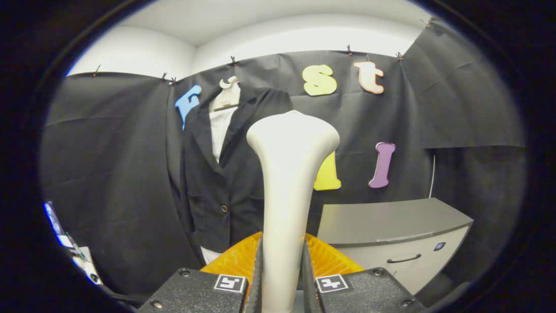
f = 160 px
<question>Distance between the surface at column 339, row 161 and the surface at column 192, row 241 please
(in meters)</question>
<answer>1.311 meters.</answer>
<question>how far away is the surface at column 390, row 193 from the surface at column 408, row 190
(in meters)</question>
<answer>0.129 meters.</answer>
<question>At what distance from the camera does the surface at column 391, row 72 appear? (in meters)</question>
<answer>0.716 meters.</answer>
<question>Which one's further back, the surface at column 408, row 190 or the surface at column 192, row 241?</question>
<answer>The surface at column 192, row 241.</answer>
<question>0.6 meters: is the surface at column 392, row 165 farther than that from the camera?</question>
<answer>Yes.</answer>
